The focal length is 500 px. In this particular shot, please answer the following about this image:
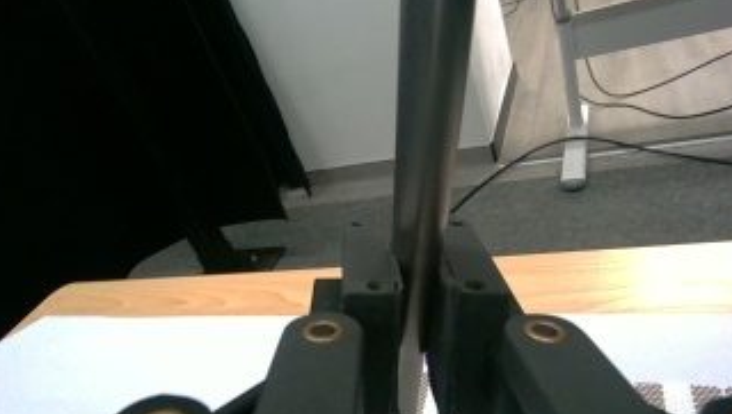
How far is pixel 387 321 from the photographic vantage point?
79mm

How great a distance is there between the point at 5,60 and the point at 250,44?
782 millimetres

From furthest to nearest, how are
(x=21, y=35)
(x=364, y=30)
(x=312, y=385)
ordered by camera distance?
1. (x=364, y=30)
2. (x=21, y=35)
3. (x=312, y=385)

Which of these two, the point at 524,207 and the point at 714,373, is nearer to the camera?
the point at 714,373

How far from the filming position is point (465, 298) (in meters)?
0.078

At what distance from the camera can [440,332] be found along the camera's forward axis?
3.29 inches

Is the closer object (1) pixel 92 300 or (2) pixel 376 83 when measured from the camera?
(1) pixel 92 300

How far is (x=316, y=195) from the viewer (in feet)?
6.822

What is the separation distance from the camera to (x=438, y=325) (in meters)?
0.085

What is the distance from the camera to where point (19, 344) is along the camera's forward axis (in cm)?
48.4

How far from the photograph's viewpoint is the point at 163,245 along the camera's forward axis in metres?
1.659

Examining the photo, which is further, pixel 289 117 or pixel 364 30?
pixel 289 117

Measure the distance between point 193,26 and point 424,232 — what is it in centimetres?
134.6

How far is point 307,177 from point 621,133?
1.192 meters

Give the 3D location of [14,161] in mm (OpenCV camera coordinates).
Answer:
(-906, -118, 1265)

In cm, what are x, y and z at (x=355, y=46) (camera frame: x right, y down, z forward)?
(-3.6, -55.3, 173.7)

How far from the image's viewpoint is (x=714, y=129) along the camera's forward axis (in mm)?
1535

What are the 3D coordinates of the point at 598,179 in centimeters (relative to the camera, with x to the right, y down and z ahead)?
(70.8, -8.3, 152.3)

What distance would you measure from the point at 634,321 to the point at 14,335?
1.866ft

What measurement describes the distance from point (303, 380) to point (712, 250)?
13.43 inches

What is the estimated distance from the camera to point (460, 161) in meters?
1.843

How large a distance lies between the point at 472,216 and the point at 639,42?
29.05 inches

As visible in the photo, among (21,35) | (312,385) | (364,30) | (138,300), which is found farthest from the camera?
(364,30)
